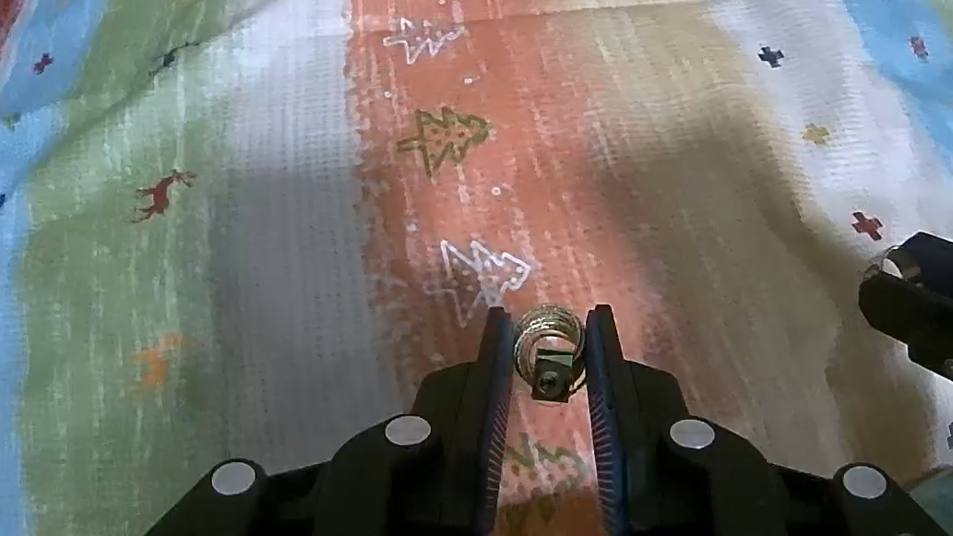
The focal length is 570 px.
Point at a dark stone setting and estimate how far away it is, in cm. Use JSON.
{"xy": [550, 353], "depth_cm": 12.2}
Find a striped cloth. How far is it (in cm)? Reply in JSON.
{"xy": [262, 98], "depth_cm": 25.9}
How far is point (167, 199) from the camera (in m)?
0.22
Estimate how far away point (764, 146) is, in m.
0.27
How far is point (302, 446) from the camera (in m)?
0.18
